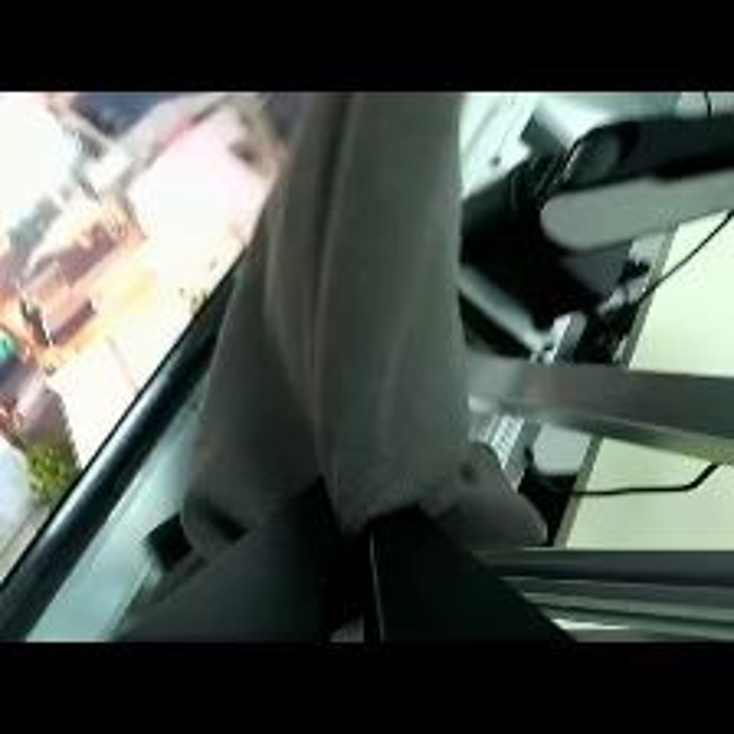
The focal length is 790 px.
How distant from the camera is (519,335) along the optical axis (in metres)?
0.68

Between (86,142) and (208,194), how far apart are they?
3.63 inches

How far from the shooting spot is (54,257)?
52.4 centimetres

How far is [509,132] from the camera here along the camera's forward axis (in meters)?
0.74

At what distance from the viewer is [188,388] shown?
1.793ft

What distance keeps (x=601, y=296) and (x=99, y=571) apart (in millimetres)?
427

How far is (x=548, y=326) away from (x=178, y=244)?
32.5 centimetres

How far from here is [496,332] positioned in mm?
669

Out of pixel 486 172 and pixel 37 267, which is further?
pixel 486 172

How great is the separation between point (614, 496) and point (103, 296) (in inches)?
17.47

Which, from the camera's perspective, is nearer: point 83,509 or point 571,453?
point 83,509

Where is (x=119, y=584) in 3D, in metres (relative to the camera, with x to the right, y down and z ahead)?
(-0.138, 0.127, 0.487)

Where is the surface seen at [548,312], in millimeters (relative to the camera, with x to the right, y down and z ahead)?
(178, -58, 678)

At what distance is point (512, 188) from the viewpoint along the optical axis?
2.015 feet

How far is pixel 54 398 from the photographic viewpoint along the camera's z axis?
0.50 meters

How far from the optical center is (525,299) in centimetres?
67.5

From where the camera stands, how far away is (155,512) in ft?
1.67

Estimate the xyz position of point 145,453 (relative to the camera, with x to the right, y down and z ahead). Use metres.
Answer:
(-0.129, 0.049, 0.519)

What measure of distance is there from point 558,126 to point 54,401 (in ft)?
1.80

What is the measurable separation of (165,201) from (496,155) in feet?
1.04
